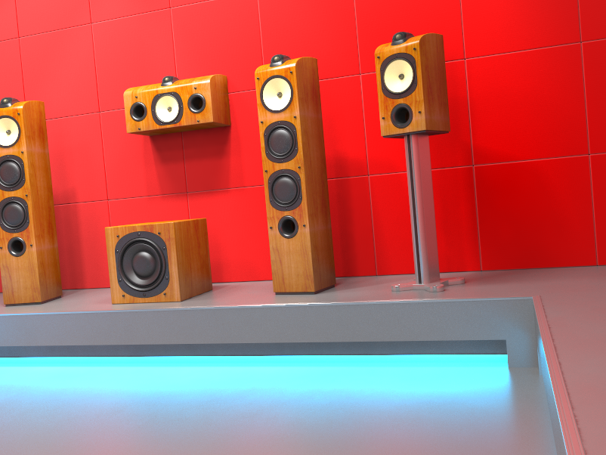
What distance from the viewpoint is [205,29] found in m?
3.53

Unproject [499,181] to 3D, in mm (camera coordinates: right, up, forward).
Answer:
(912, 217, 3155)

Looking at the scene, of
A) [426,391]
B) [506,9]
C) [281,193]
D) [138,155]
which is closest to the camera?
[426,391]

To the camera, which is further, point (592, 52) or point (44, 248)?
point (44, 248)

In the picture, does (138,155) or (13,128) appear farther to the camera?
(138,155)

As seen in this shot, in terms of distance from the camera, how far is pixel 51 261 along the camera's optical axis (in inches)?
136

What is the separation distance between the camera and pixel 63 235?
3.87 m

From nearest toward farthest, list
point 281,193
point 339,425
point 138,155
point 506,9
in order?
point 339,425 → point 281,193 → point 506,9 → point 138,155

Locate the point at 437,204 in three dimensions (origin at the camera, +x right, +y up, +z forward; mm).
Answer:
(646, 111, 3243)

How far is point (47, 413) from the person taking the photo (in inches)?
90.5

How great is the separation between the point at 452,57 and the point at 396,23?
0.32 m

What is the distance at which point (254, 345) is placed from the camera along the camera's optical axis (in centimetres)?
293

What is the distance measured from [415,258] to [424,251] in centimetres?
5

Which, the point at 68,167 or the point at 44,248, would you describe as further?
the point at 68,167

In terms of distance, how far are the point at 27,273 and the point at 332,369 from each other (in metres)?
1.69

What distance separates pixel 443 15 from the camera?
3177 mm

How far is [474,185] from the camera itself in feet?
10.5

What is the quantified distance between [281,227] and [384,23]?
1.15 m

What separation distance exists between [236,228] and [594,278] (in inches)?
68.6

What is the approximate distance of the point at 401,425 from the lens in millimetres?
1920

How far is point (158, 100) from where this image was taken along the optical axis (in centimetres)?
338

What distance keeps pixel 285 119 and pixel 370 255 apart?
2.86ft

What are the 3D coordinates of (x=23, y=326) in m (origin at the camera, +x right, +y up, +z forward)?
(-1.28, -0.45, 3.03)
